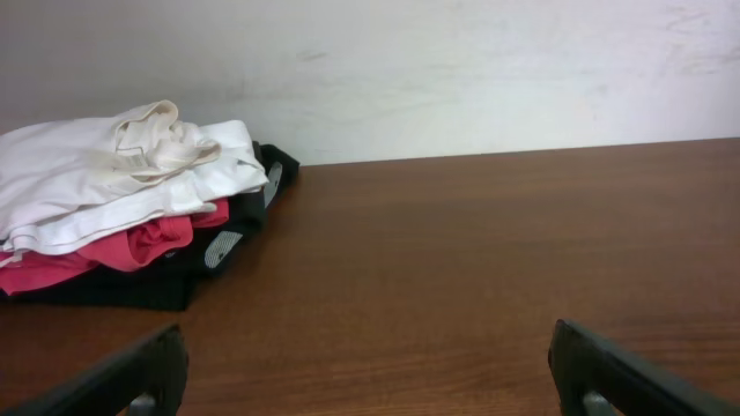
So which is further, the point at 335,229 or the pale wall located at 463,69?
pale wall located at 463,69
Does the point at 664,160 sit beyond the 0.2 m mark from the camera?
Yes
